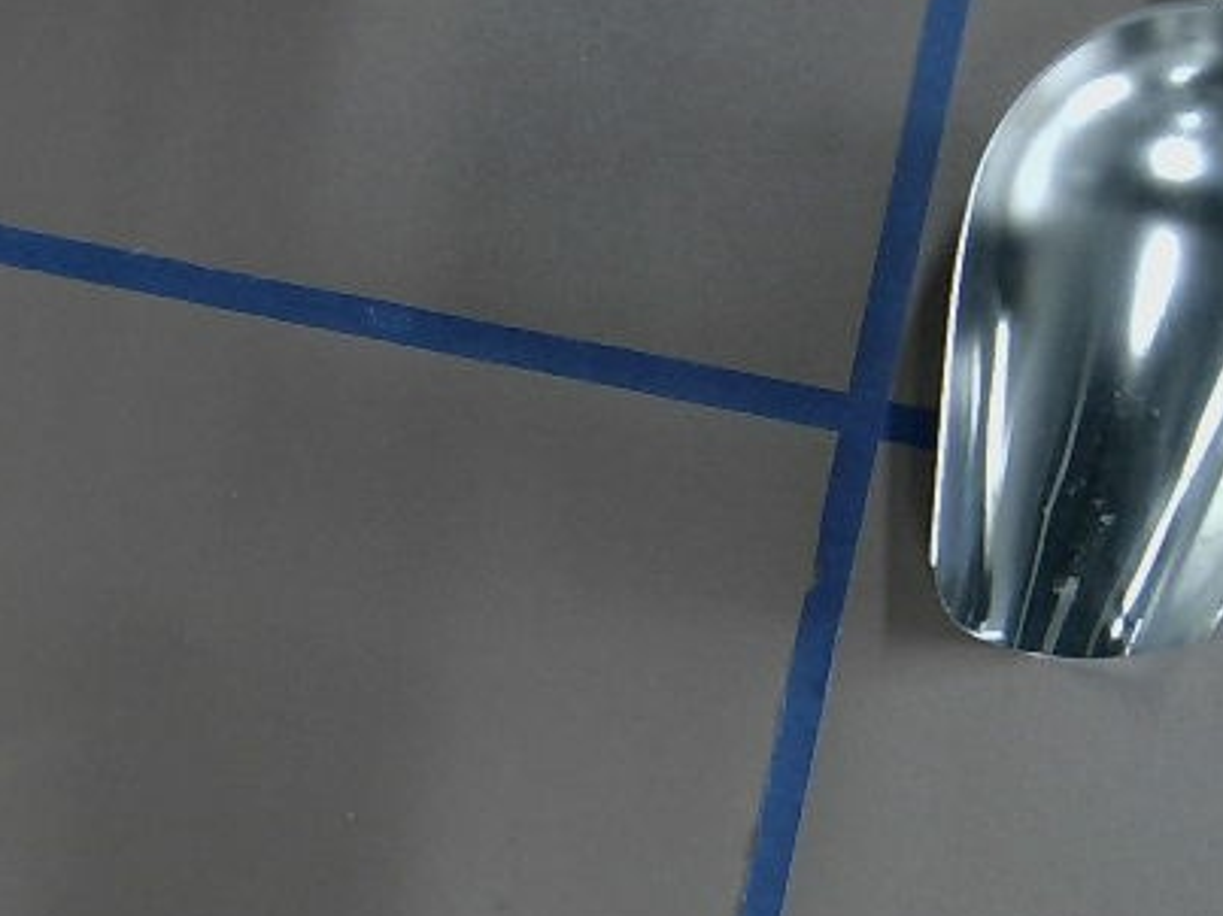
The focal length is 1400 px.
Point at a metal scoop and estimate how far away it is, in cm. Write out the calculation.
Location: (1166, 283)
Opposite edges: (1136, 651), (1187, 4)
Span in the image = sqrt((1187 - 1136)^2 + (651 - 4)^2) = 649 px
Actual span ≈ 14.5 cm
Distance = focal length * actual span / span in the image = 1400 * 14.5 / 649 = 31.3 cm
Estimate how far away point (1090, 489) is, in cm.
32.5
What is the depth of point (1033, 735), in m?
0.347
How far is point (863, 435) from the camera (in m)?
0.352
